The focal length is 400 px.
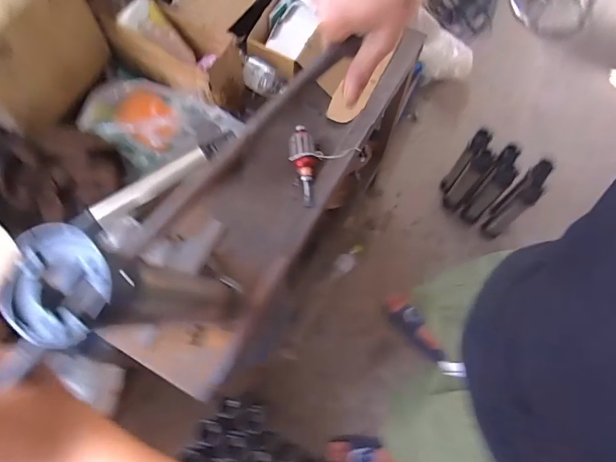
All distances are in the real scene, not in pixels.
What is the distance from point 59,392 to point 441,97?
6.296 ft

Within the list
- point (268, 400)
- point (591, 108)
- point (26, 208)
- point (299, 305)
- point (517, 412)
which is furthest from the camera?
point (591, 108)

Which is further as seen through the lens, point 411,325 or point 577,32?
point 577,32

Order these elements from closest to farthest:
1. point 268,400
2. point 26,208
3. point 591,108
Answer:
1. point 26,208
2. point 268,400
3. point 591,108

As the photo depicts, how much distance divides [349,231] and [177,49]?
0.895 metres

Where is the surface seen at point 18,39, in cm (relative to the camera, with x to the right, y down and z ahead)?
(-47.7, -31.6, 66.1)

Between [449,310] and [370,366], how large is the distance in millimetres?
808

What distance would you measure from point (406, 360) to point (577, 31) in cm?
193.7

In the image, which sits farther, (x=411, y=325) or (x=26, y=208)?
(x=411, y=325)

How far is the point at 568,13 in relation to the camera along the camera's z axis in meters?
2.071

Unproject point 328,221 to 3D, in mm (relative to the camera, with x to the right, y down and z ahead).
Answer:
(76, -34, 1478)

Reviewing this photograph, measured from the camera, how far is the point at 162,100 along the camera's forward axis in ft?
2.599

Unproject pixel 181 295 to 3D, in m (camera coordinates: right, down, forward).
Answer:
(-0.135, 0.068, 0.425)

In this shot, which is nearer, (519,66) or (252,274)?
(252,274)

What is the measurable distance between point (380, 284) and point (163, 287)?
119.6 centimetres

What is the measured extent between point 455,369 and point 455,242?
111.6cm

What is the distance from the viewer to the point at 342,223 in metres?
1.505

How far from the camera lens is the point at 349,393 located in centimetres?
135.4

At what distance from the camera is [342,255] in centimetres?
149.1

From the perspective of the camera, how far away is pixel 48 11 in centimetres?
68.1

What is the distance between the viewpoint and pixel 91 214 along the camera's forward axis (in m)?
0.743

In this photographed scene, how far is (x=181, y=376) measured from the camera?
2.333 ft

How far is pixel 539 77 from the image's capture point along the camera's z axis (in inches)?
77.88
